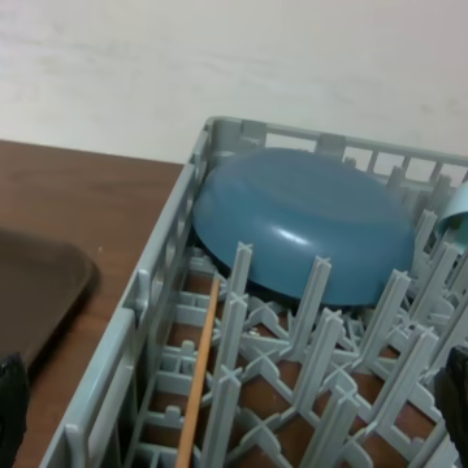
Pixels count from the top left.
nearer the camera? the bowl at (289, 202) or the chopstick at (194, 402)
chopstick
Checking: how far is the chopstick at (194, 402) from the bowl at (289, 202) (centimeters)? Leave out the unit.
16
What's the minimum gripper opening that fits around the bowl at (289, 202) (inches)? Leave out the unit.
7
